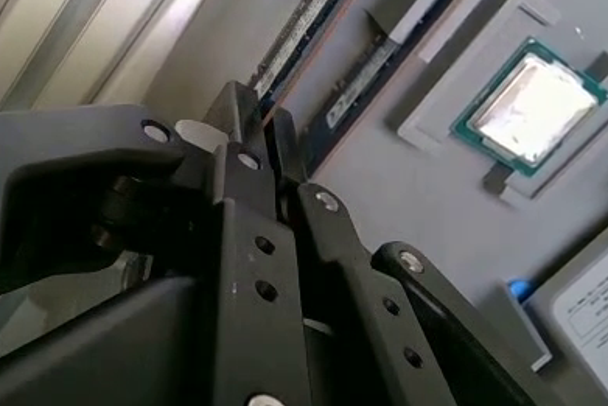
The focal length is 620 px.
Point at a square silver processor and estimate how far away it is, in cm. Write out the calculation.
Pixel: (541, 101)
Edges: (495, 146), (570, 72)
Size in pixels = √((570 − 495)² + (146 − 72)²) = 105 px
Actual size ≈ 3.2 cm
Distance from the camera = focal length × actual size ÷ size in pixels = 620 × 3.2 ÷ 105 = 18.9 cm
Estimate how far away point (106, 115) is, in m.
0.11
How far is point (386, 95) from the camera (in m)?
0.20
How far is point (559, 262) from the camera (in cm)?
24.1
